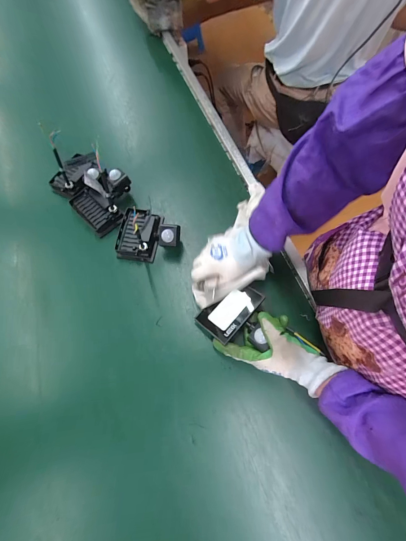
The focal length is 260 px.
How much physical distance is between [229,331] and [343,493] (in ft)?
0.932

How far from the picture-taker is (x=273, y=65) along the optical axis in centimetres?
80.5

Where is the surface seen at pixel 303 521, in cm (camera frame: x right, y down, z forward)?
(14.4, 36.3, 36.2)

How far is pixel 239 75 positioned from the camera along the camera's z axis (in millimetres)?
1091

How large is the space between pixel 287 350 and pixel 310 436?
0.164 meters

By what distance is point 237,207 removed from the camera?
0.560 meters

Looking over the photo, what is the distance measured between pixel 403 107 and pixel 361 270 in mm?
163

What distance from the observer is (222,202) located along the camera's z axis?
587mm

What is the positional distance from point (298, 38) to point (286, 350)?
838mm

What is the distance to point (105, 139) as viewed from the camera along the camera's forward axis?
1846 mm

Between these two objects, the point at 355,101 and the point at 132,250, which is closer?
the point at 355,101

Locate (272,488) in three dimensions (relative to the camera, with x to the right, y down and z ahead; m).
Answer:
(0.104, 0.330, 0.380)

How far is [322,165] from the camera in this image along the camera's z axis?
322 mm

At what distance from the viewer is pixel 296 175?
0.345 meters

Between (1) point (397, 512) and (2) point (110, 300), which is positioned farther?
(2) point (110, 300)

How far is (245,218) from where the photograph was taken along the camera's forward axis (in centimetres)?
51.7

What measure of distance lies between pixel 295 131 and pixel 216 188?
1.640 feet

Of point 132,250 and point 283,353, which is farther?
point 132,250

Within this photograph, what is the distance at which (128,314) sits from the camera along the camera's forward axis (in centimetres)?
53.2

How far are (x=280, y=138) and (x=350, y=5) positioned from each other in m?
0.381

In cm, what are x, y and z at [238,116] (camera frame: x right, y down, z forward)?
(17.9, -78.3, 133.1)

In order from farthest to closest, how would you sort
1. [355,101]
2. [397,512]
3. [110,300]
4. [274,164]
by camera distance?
[274,164] → [110,300] → [397,512] → [355,101]

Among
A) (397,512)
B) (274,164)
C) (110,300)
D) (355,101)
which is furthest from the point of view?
(274,164)
